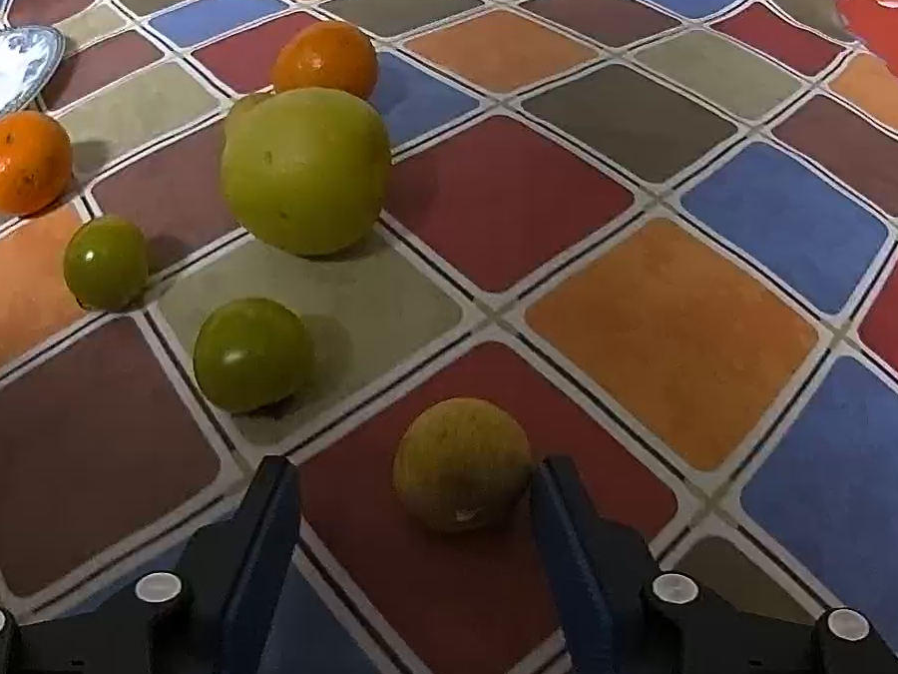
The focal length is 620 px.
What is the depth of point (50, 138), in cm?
19.6
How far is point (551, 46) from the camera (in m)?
0.27
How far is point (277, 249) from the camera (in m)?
0.19
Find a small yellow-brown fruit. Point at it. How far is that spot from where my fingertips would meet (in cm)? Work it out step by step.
Where the fingertips would meet: pixel (419, 474), depth ≈ 12.9 cm
Small yellow-brown fruit: pixel (462, 465), depth ≈ 11.7 cm
Forward = object depth − fingertip depth = 11.7 − 12.9 = -1.2 cm
Right of the fingertips ≈ 0.8 cm
Down from the fingertips ≈ -0.5 cm
Total distance = √(forward² + right² + down²) = √((-1.2)² + 0.8² + (-0.5)²) = 1.5 cm
